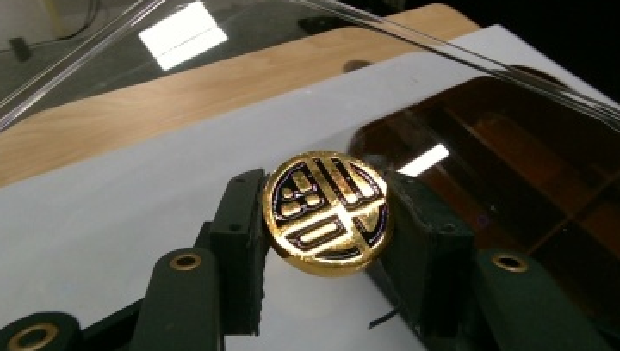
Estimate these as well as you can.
closest to lens, the point at (238, 295) or the point at (610, 231): point at (238, 295)
3D dist the point at (596, 281) to the point at (610, 231) (centimeters): 9.0
the point at (286, 334) depth (centimeters): 23.1
